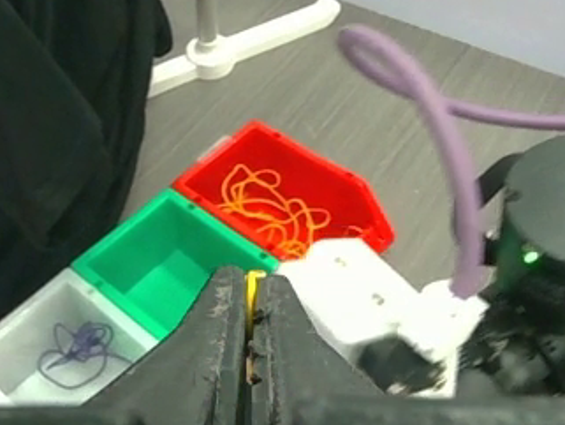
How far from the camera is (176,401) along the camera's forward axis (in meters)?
0.082

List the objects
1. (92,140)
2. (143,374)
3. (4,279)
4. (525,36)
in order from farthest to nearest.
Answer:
(525,36)
(4,279)
(92,140)
(143,374)

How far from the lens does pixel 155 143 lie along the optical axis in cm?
86.2

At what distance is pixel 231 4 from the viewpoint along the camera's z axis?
1038mm

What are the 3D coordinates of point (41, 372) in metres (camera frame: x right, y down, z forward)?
(-0.214, 0.141, 0.669)

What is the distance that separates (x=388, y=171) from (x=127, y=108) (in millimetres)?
284

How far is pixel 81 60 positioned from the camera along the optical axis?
0.674 m

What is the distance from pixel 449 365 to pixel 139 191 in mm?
600

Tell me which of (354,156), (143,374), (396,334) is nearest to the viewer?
(143,374)

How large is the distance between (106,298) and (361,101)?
1.347 ft

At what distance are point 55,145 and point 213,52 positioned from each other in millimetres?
483

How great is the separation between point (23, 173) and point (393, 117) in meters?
0.507

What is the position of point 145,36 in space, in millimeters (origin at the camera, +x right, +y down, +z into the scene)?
(-140, -179, 764)

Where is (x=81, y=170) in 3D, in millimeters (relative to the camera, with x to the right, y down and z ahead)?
(-130, -27, 485)

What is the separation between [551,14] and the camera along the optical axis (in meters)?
0.907

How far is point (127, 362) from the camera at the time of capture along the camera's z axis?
669 mm

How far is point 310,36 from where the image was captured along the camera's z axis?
98.4cm

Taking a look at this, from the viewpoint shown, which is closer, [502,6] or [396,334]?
[396,334]

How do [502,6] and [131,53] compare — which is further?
[502,6]

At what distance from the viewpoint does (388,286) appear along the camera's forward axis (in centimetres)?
25.0

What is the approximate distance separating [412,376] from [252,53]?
764 mm

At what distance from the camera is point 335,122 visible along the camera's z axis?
0.879 metres

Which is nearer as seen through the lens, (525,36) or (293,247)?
(293,247)
